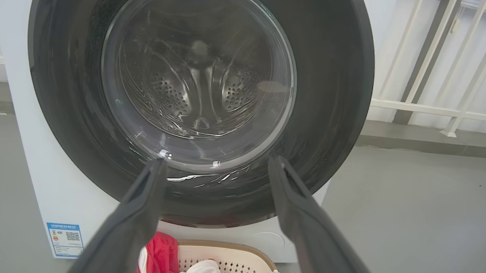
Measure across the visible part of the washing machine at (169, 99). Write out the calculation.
True span ~ 54.7 cm
Endpoints: (13, 99), (369, 99)
Span in the image = 369 - 13 = 356 px
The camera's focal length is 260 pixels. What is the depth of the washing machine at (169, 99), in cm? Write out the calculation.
Distance = focal length * true span / span in the image = 260 * 54.7 / 356 = 39.9 cm
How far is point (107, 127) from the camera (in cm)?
42.9
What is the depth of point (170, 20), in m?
0.391
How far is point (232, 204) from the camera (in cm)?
46.1
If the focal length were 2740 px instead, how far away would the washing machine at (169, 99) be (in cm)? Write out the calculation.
Distance = focal length * true span / span in the image = 2740 * 54.7 / 356 = 421.0 cm
